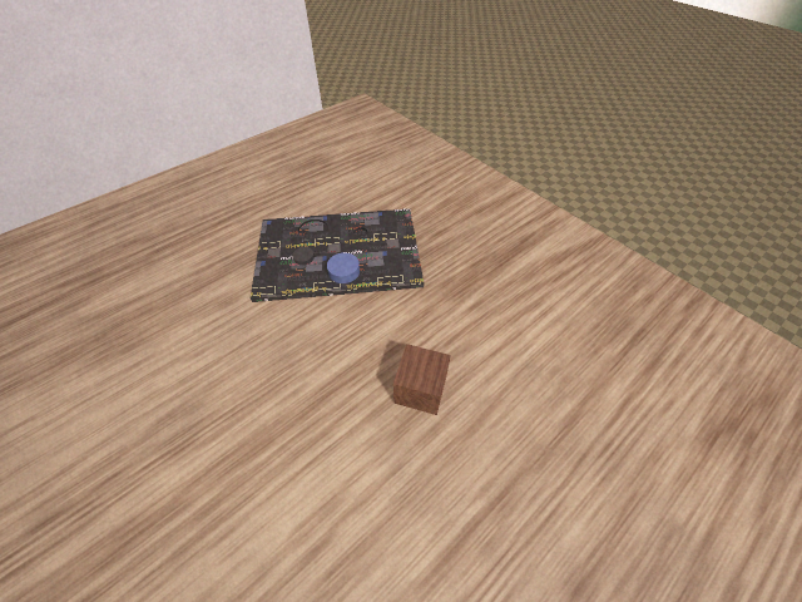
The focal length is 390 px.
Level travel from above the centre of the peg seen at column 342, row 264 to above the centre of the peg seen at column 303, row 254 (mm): 55
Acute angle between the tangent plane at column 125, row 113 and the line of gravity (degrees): 0
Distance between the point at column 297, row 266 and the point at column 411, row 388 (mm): 216
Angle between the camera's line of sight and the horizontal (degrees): 53
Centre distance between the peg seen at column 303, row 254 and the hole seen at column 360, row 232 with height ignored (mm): 78
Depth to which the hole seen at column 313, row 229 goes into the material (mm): 4
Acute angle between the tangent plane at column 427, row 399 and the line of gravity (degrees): 1
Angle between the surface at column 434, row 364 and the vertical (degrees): 90
